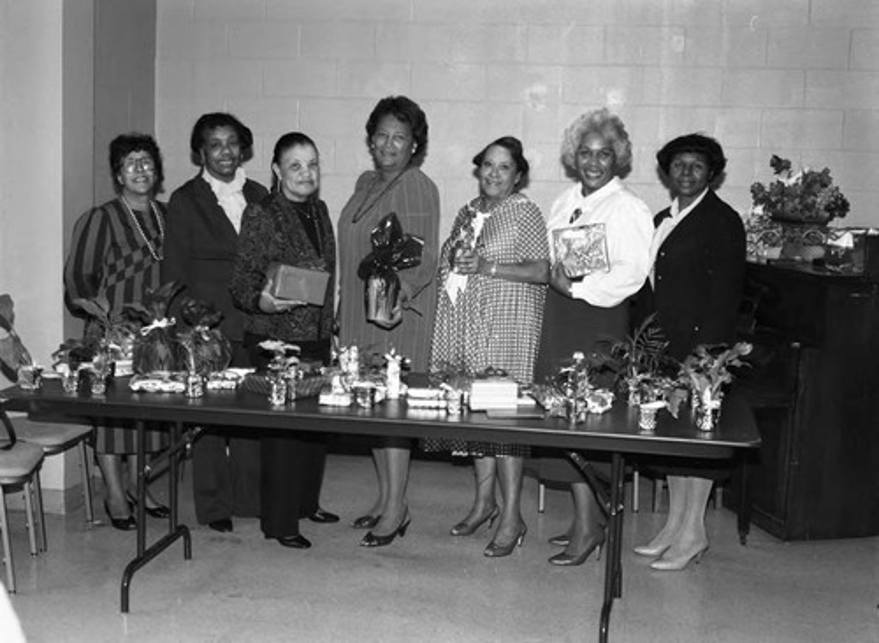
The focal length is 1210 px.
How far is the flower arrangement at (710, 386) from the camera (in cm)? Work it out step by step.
Edge pixels: (747, 341), (701, 430)
Physical size ≈ 33.0 cm
Size in pixels = sqrt((747 - 701)^2 + (430 - 341)^2) = 100 px
Distance = focal length * physical size / size in pixels = 1210 * 33.0 / 100 = 399.3 cm
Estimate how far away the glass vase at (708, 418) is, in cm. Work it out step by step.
Edge pixels: (709, 400), (709, 432)
Physical size ≈ 10.3 cm
Size in pixels = 432 - 400 = 32 px
Distance = focal length * physical size / size in pixels = 1210 * 10.3 / 32 = 389.5 cm
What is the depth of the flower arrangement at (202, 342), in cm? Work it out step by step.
Edge pixels: (190, 298), (210, 373)
Physical size ≈ 28.4 cm
Size in pixels = sqrt((210 - 190)^2 + (373 - 298)^2) = 78 px
Distance = focal length * physical size / size in pixels = 1210 * 28.4 / 78 = 440.6 cm
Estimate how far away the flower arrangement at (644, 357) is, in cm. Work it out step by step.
Edge pixels: (643, 320), (643, 400)
Physical size ≈ 28.2 cm
Size in pixels = 400 - 320 = 80 px
Distance = focal length * physical size / size in pixels = 1210 * 28.2 / 80 = 426.5 cm
